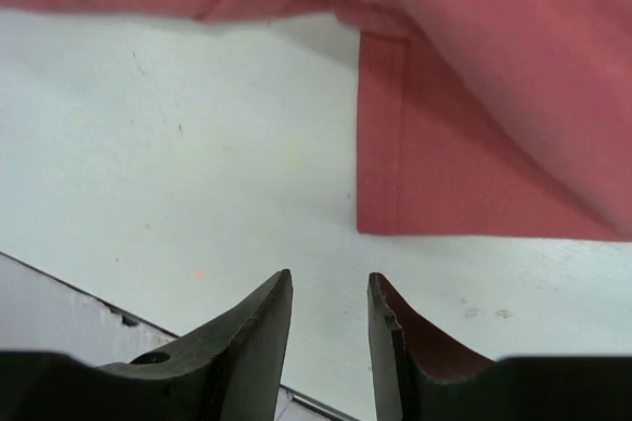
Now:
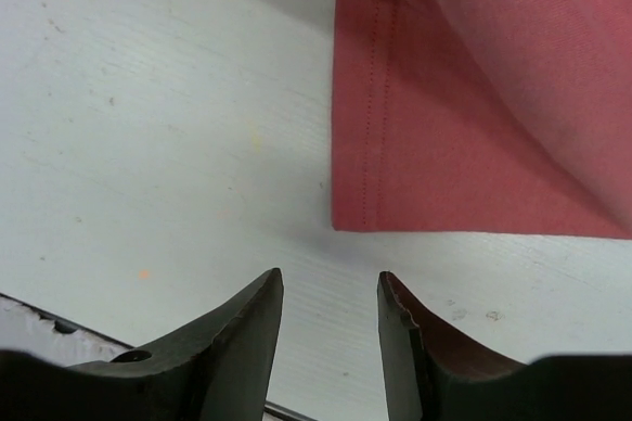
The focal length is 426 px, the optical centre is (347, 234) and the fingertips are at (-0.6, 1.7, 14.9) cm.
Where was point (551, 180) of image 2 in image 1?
[547, 189]
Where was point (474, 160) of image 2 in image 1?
[478, 173]
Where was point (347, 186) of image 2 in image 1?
[369, 195]
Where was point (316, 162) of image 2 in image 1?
[344, 176]
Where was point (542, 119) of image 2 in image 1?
[527, 135]
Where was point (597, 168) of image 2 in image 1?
[584, 177]
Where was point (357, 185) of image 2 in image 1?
[378, 194]
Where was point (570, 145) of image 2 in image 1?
[556, 157]
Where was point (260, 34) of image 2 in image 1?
[300, 72]
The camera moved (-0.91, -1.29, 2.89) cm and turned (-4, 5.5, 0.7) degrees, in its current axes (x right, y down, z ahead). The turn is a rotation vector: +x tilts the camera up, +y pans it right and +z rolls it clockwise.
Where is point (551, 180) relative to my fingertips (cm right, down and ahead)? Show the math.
In image 1: (547, 189)
Lens distortion: small
Without the rotation = (547, 189) rotated by (4, -5.5, -0.7) degrees = (500, 159)
Shift in x = 500 - 551 = -51 px
Pixels from centre = 500 - 347 = 153 px
Depth = (focal length * move right - pixels from centre * move ahead) / shift = (426 * (-0.91) - 153 * 2.89) / (-51) = (-387.66 - 442.17) / (-51) = -829.83 / (-51) = 16.3 cm
Right of the camera = (x - centre x) * depth / focal length = (551 - 347) * 16.3 / 426 = 7.8 cm
Down from the camera = (y - centre y) * depth / focal length = (180 - 234) * 16.3 / 426 = -2.1 cm
From the fingertips = (right, down, depth) - fingertips = (7.8, -2.1, 16.3) - (-0.6, 1.7, 14.9) = (8.4, -3.8, 1.4) cm
Would closing now pinch that exact spot? no
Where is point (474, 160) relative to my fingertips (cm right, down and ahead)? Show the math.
In image 1: (478, 173)
Lens distortion: small
Without the rotation = (478, 173) rotated by (4, -5.5, -0.7) degrees = (435, 143)
Shift in x = 435 - 474 = -39 px
Pixels from centre = 435 - 347 = 88 px
Depth = (focal length * move right - pixels from centre * move ahead) / shift = (426 * (-0.91) - 88 * 2.89) / (-39) = (-387.66 - 254.32) / (-39) = -641.98 / (-39) = 16.5 cm
Right of the camera = (x - centre x) * depth / focal length = (474 - 347) * 16.5 / 426 = 4.9 cm
Down from the camera = (y - centre y) * depth / focal length = (160 - 234) * 16.5 / 426 = -2.9 cm
From the fingertips = (right, down, depth) - fingertips = (4.9, -2.9, 16.5) - (-0.6, 1.7, 14.9) = (5.5, -4.6, 1.6) cm
Would closing now pinch that exact spot? no
